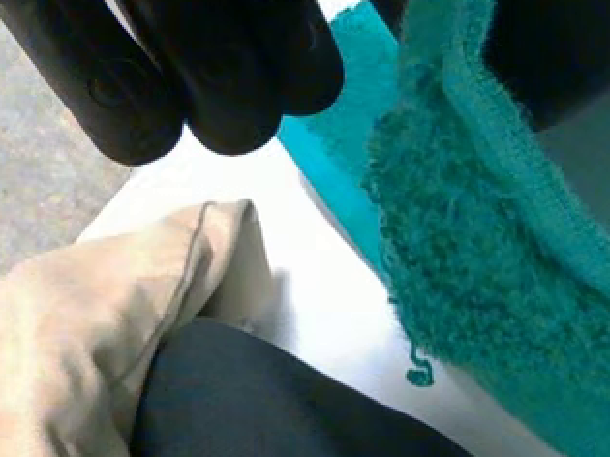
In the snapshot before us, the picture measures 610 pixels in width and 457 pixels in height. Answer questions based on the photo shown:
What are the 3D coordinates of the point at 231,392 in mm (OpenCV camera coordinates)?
(-19, 41, 197)

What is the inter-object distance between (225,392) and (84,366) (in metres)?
0.036

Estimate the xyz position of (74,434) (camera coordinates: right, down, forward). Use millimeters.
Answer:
(-51, 46, 174)

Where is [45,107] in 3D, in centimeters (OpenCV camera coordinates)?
(-19.9, -9.3, 57.9)

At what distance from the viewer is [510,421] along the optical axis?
22.3 centimetres

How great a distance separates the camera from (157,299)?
0.227 meters

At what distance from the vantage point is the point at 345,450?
0.595 ft

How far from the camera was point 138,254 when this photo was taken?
0.838ft

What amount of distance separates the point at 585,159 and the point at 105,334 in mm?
170

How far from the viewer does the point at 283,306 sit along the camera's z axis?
1.100 feet

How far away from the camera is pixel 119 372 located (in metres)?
0.200

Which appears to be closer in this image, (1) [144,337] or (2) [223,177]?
(1) [144,337]

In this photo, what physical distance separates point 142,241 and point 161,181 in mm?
302

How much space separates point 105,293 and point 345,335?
10.6 centimetres

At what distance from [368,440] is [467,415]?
61 millimetres

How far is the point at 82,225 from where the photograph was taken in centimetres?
61.8

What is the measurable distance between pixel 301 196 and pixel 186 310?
0.162m

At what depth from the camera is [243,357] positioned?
0.207 meters

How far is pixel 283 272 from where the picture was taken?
0.354m
